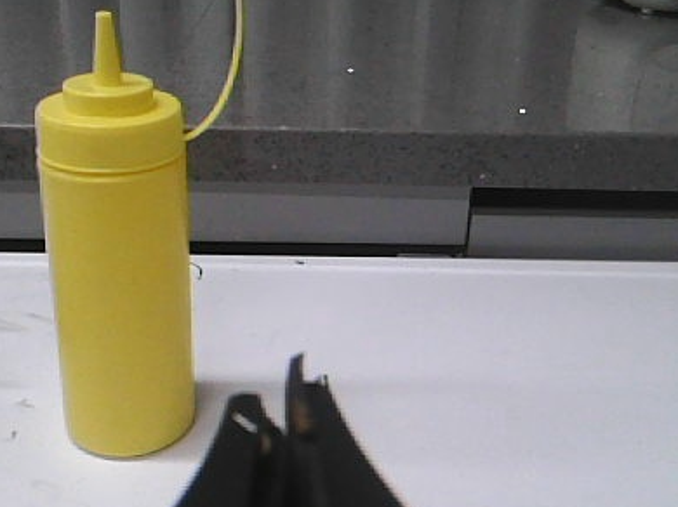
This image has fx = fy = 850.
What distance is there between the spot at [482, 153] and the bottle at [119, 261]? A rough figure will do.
30 cm
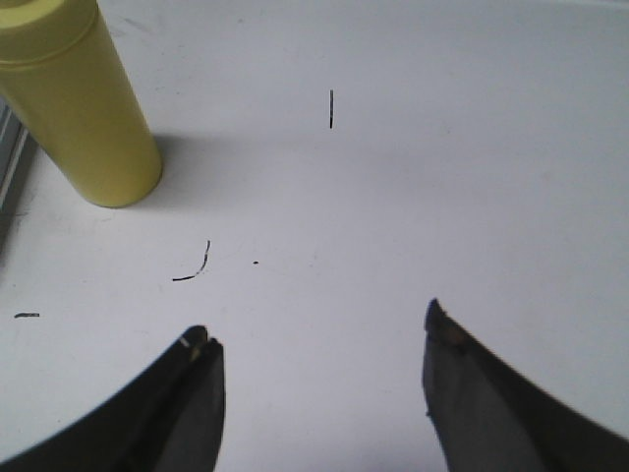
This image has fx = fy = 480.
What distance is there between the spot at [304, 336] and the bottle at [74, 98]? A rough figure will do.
19 cm
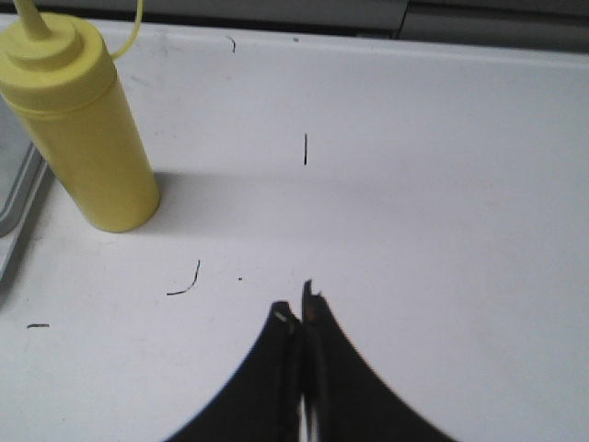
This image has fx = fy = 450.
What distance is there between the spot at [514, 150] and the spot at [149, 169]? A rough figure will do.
34 cm
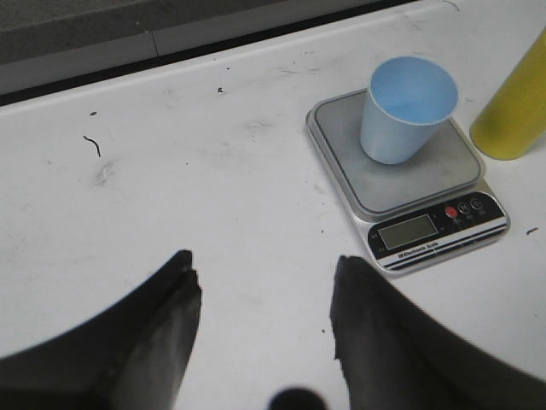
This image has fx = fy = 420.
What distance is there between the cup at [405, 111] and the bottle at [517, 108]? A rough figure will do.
11 cm
